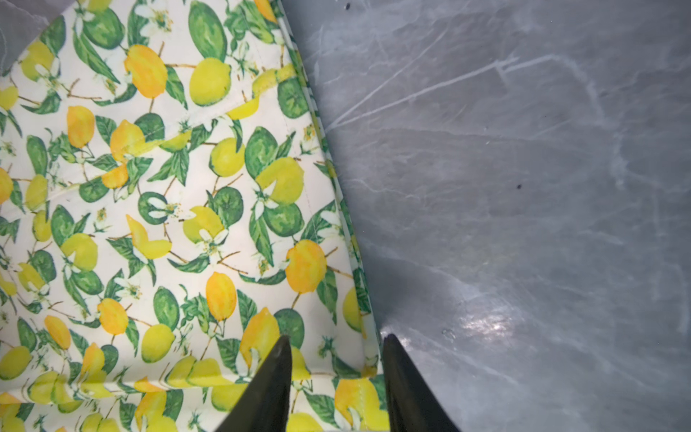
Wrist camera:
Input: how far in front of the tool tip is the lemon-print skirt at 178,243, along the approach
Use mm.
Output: Approximately 54 millimeters.
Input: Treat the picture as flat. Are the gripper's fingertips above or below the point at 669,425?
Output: The gripper's fingertips appear above the point at 669,425 in the picture.
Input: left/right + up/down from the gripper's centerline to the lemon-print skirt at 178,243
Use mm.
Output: 88 millimeters left and 9 millimeters up in the tool frame.
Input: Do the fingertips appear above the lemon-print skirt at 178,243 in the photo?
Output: No.
